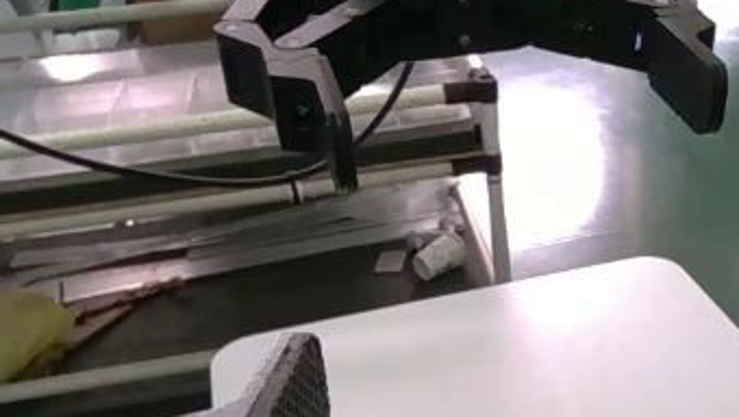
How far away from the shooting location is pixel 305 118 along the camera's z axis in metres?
0.271

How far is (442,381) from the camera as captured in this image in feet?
3.667

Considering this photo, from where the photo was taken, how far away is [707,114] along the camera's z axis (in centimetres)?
26.8

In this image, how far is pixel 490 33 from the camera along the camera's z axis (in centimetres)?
32.5

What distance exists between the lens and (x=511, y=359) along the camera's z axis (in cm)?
113.7

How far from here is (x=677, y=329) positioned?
1137mm

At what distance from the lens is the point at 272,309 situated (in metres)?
1.747
